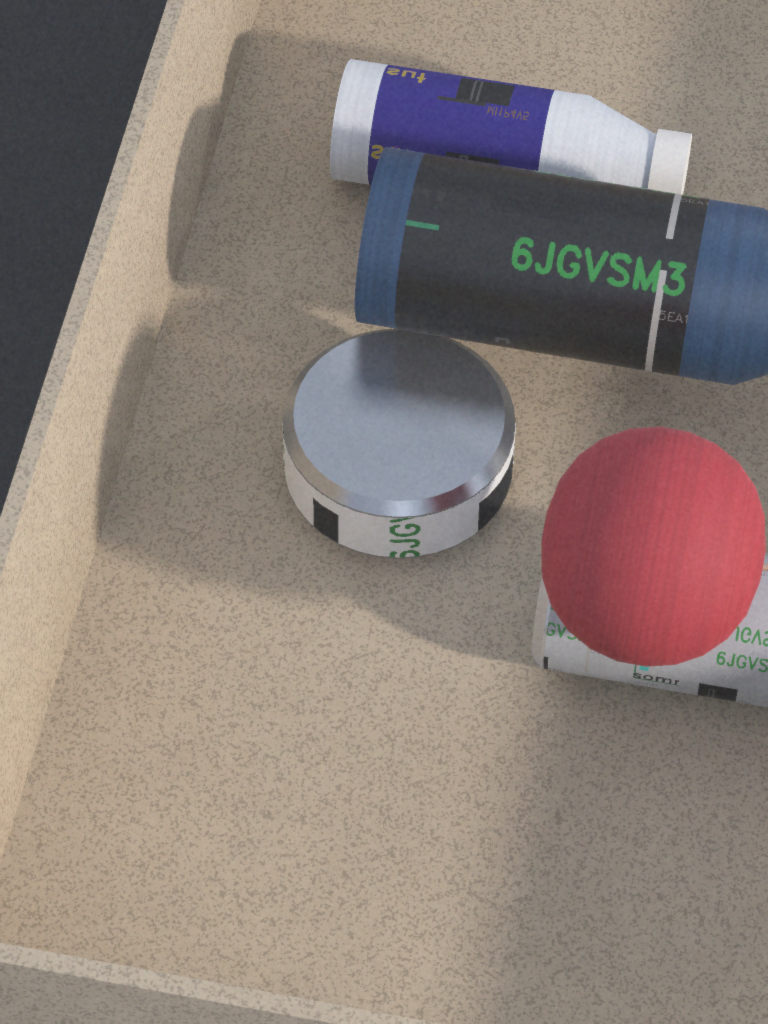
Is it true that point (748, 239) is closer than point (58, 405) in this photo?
No

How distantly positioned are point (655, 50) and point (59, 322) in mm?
274

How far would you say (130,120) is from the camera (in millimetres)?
1151

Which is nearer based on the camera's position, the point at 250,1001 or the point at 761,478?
the point at 250,1001

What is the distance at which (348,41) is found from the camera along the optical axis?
52.38 inches

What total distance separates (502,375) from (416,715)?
0.154 metres

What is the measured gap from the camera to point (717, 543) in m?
1.045

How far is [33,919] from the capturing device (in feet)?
3.614

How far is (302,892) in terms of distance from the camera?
110.8cm

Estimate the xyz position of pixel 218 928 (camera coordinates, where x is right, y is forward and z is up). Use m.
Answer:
(-0.056, 1.100, -0.141)

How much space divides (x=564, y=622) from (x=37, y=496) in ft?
0.589

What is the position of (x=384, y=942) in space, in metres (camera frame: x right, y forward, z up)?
(0.000, 1.097, -0.146)

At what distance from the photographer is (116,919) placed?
1102mm

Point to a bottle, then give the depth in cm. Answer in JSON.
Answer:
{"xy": [495, 128], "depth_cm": 124.5}

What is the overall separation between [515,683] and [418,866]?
0.082 meters

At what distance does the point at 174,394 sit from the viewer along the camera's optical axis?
4.028 feet

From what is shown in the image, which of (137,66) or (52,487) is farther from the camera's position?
(137,66)

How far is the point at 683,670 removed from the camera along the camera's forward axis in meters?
1.121
